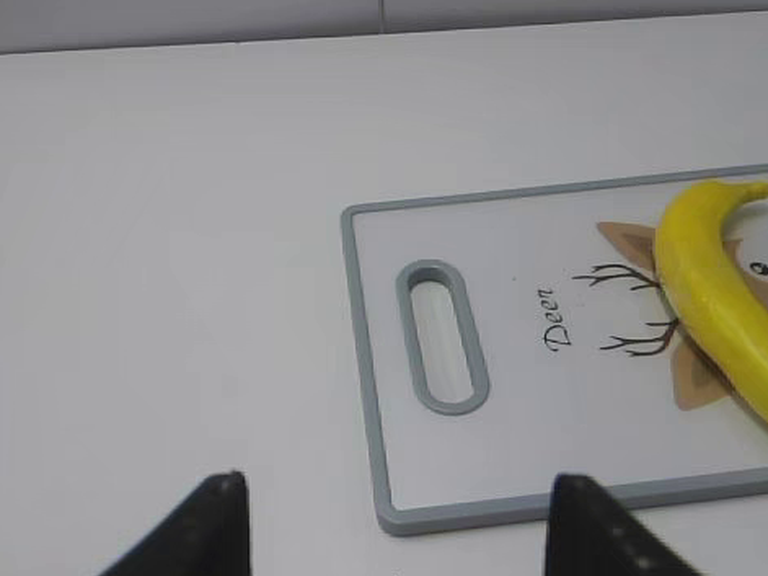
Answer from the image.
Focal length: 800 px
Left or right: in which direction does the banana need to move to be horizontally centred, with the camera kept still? left
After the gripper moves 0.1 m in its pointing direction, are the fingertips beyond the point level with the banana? no
